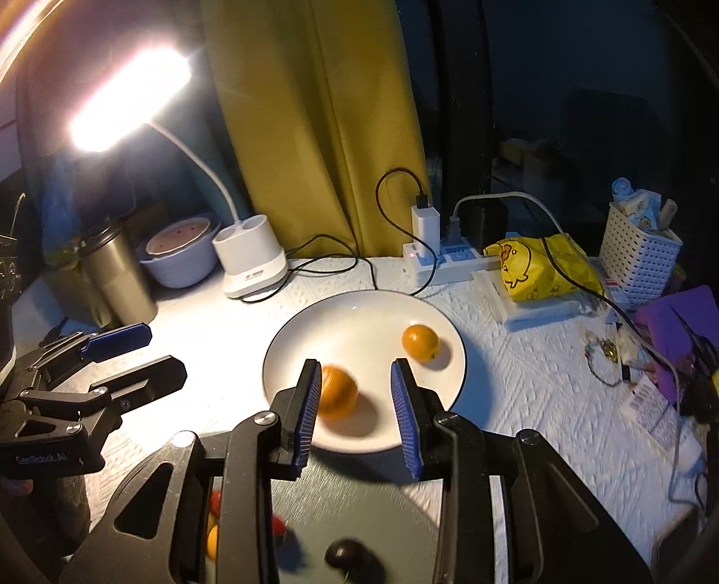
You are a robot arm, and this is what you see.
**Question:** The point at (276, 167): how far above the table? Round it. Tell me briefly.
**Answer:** Its height is 0.15m.

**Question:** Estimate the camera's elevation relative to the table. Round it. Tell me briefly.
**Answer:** It's 0.21m up.

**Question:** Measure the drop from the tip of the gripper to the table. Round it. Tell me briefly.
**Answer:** I'd estimate 0.10m.

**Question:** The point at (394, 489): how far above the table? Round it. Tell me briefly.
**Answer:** It's 0.00m up.

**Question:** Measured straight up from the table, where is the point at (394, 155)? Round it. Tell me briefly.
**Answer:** Its height is 0.15m.

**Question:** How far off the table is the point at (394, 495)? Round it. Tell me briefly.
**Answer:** It's 0.00m up.

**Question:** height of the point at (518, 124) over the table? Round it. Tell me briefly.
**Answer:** It's 0.19m up.

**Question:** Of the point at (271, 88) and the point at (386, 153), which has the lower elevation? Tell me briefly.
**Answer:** The point at (386, 153) is lower.

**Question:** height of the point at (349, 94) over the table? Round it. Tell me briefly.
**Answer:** Its height is 0.23m.

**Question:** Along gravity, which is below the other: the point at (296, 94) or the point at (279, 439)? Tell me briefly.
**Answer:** The point at (279, 439) is lower.

